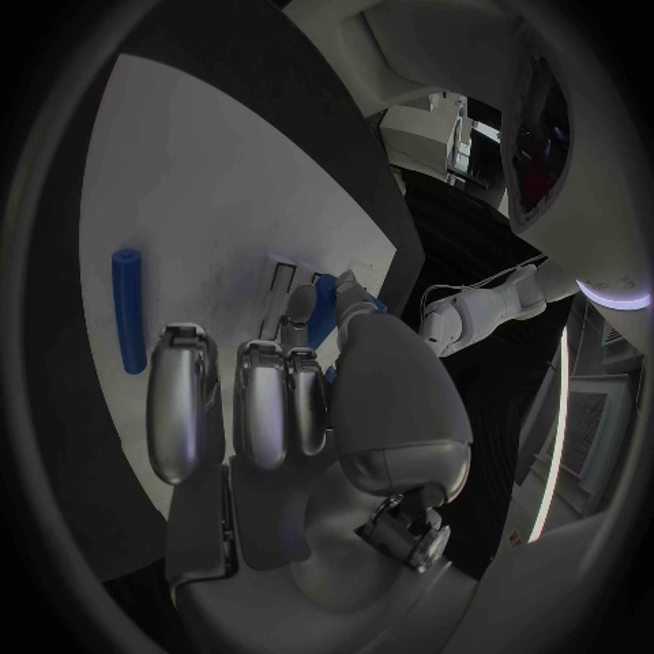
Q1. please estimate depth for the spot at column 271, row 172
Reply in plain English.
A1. The spot at column 271, row 172 appears at a camera distance of 9.9 centimetres.

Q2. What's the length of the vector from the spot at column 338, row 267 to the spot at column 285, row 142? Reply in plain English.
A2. The distance from the spot at column 338, row 267 to the spot at column 285, row 142 is 12.3 centimetres.

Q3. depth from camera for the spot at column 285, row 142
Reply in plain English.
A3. The spot at column 285, row 142 is at a depth of 9.5 centimetres.

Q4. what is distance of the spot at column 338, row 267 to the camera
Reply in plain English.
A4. From the lens, the spot at column 338, row 267 is about 20.2 centimetres away.

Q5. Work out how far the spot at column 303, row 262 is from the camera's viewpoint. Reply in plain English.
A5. The z-distance from the camera to the spot at column 303, row 262 is 15.6 centimetres.

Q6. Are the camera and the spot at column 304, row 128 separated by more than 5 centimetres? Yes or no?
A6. yes

